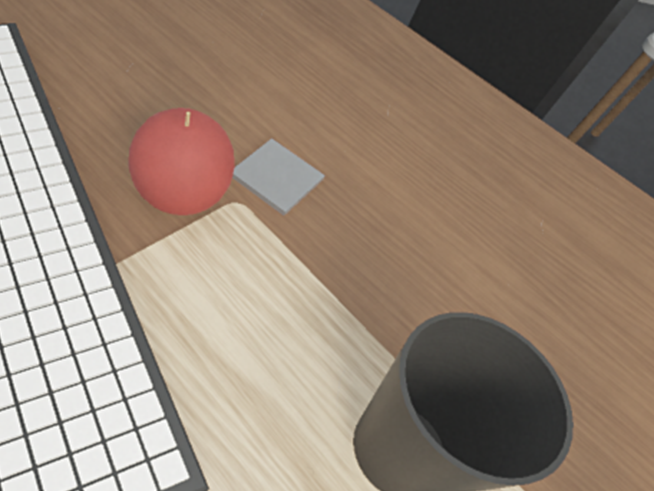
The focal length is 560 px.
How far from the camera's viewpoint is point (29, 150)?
1.293 feet

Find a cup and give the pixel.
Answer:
[465, 411]

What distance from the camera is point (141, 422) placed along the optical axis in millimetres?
302

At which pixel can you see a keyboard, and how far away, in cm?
[15, 310], 31.6 cm

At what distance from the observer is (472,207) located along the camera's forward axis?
525 mm

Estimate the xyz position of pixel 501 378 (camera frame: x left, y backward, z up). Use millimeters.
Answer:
(-95, -329, -75)

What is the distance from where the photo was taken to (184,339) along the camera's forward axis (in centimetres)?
35.9

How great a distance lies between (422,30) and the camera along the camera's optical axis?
1.636 metres

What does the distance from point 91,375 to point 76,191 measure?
146mm

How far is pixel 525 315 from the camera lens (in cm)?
46.8

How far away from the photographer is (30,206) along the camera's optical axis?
14.28 inches

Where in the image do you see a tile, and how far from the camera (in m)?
(277,177), 0.469 m

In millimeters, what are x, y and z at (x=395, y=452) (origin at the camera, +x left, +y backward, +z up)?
(-34, -294, -108)

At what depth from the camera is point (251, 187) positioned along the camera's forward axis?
0.455 metres
